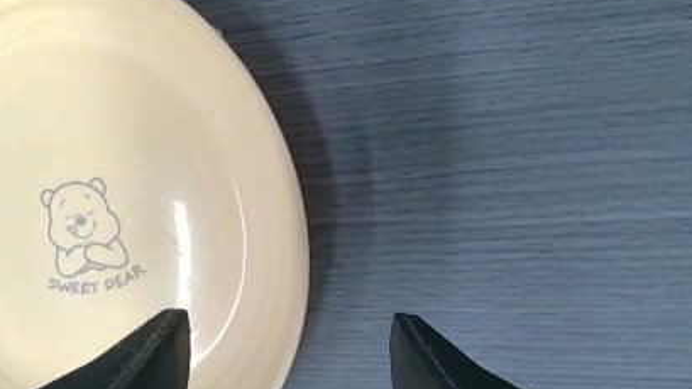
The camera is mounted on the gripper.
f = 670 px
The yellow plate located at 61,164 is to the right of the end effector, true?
no
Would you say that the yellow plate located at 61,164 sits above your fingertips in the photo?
yes
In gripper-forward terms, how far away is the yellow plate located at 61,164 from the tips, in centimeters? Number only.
9.4
